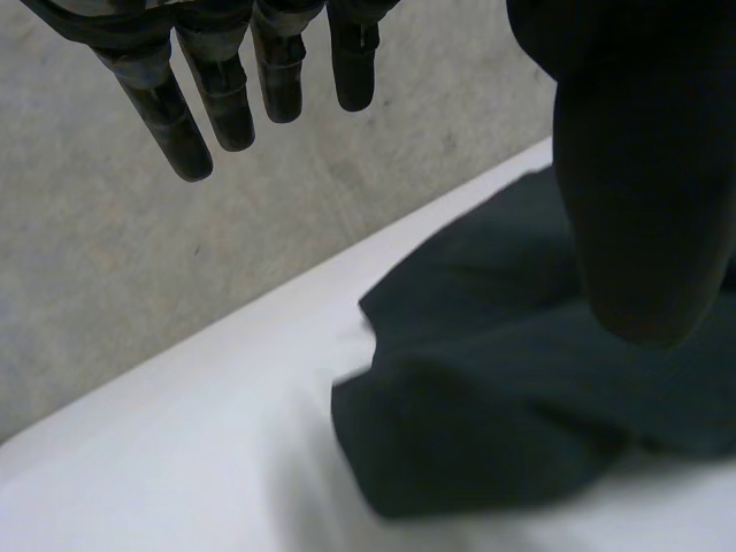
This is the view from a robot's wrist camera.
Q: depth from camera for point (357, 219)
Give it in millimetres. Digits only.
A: 694
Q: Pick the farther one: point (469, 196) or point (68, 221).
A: point (469, 196)
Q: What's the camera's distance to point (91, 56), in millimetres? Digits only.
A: 537
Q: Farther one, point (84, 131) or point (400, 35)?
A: point (400, 35)
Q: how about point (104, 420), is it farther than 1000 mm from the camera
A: No
